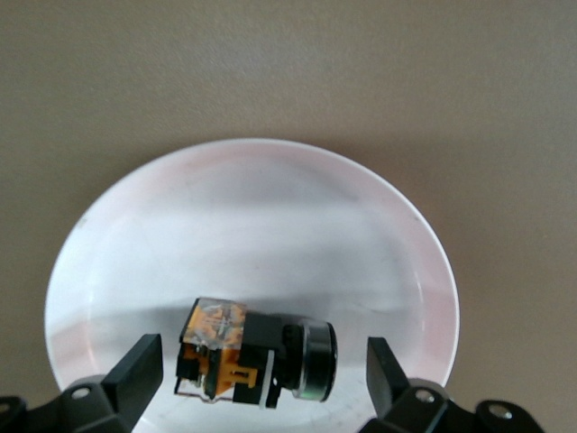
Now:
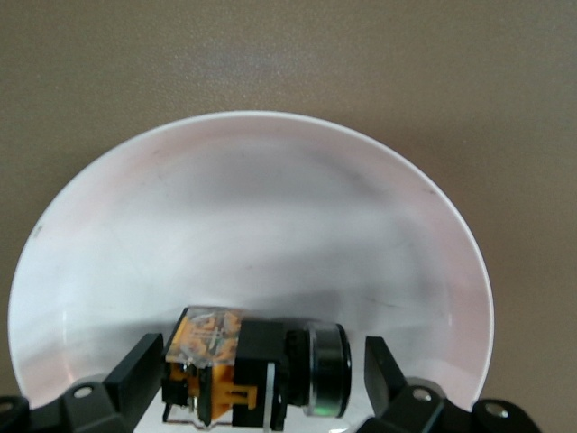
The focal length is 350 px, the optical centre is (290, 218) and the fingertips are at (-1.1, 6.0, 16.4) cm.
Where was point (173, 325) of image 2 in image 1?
[187, 312]
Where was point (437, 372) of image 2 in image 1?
[410, 362]
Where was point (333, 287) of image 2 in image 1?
[325, 290]
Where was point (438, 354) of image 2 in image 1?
[411, 349]
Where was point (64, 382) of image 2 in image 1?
[83, 355]
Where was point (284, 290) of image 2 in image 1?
[283, 290]
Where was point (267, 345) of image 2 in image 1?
[267, 335]
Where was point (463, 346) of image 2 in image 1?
[433, 342]
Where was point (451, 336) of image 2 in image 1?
[423, 335]
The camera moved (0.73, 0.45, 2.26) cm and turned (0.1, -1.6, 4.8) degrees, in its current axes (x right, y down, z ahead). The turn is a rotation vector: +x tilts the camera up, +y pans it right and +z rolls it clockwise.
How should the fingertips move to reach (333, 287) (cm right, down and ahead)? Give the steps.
Match in image 1: (325, 290)
Lens distortion: small
Corrected for the turn = (325, 290) rotated by (-0.1, 1.6, -4.8) degrees = (341, 287)
Disparity in x = 341 - 333 = 8 px, too small to triangulate
Estimated depth ≈ 14.9 cm
Right of the camera = (x - centre x) × depth / focal length = (333 - 290) × 14.9 / 350 = 1.8 cm
Down from the camera = (y - centre y) × depth / focal length = (287 - 218) × 14.9 / 350 = 2.9 cm
Offset = (right, down, depth) - fingertips = (1.8, 2.9, 14.9) - (-1.1, 6.0, 16.4) = (2.9, -3.1, -1.5) cm
Would the fingertips close on that exact spot? no
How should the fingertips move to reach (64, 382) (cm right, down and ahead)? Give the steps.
Match in image 1: (83, 355)
Lens distortion: small
Corrected for the turn = (83, 355) rotated by (-0.1, 1.6, -4.8) degrees = (108, 370)
Disparity in x = 108 - 64 = 44 px
Pixels from centre = 108 - 290 = -182 px
Depth = (focal length × move right - pixels from centre × move ahead) / disparity = (350 × 0.73 - (-182) × 2.26) / 44 = (255.5 - (-411.32)) / 44 = 666.82 / 44 = 15.2 cm
Right of the camera ≈ -10.0 cm
Down from the camera ≈ 7.2 cm
Offset = (right, down, depth) - fingertips = (-10.0, 7.2, 15.2) - (-1.1, 6.0, 16.4) = (-8.9, 1.2, -1.2) cm
Would the fingertips close on that exact spot? no
